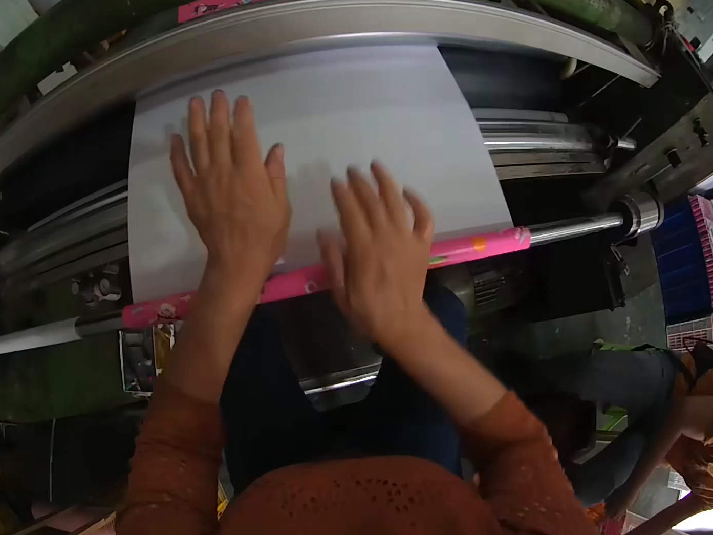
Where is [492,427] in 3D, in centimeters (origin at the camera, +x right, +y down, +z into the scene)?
(13.9, 15.7, 26.3)

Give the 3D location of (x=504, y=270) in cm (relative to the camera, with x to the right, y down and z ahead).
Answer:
(41.2, 0.5, 80.5)

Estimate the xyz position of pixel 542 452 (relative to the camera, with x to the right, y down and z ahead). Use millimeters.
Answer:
(193, 184, 236)

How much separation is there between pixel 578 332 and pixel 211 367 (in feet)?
4.978

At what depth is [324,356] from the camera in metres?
0.960

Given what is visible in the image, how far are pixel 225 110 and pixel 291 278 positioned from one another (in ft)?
0.537

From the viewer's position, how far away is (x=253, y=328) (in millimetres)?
428

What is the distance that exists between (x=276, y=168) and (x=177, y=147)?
0.292ft

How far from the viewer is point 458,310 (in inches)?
21.07

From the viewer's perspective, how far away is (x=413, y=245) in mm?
257

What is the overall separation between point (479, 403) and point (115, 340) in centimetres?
94.2

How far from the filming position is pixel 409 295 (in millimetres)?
258

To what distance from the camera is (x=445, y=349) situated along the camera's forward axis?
276 millimetres

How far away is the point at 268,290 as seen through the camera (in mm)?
290

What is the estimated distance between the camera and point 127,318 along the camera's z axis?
0.270 meters

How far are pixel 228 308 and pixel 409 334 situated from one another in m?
0.153

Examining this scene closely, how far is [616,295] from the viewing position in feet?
1.634

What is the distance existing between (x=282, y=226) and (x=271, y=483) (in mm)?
225
